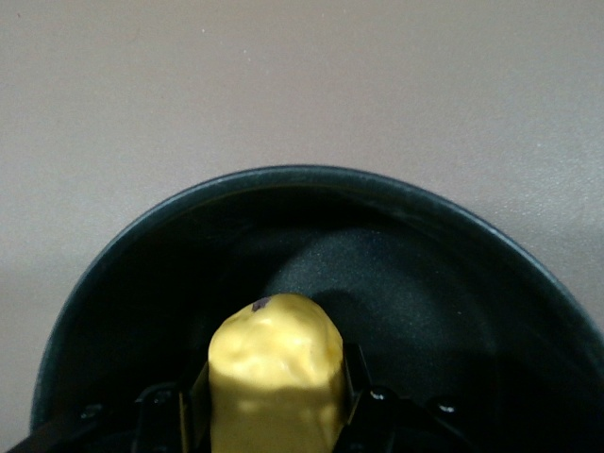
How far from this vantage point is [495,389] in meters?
0.15

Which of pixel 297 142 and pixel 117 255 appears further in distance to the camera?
pixel 297 142

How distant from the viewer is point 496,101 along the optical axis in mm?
161

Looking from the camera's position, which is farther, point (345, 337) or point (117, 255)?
point (345, 337)

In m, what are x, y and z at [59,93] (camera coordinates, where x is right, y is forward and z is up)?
(-0.143, 0.211, 0.078)

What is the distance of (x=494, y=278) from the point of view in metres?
0.12

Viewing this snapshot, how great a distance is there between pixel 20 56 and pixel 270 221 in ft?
0.64

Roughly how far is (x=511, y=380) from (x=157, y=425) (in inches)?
5.04

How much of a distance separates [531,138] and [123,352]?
18.8 centimetres

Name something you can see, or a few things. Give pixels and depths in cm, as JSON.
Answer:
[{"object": "yellow potato", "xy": [274, 368], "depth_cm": 12.6}]

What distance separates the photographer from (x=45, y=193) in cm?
21.1

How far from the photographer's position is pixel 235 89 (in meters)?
0.19

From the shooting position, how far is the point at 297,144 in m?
0.18

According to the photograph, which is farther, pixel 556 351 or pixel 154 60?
pixel 154 60

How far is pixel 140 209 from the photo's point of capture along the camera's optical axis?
197 mm

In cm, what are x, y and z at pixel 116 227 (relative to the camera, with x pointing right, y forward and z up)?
(-10.4, 20.0, 0.0)

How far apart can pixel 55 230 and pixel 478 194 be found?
22.7 centimetres

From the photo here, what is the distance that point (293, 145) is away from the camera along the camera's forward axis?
0.18 meters
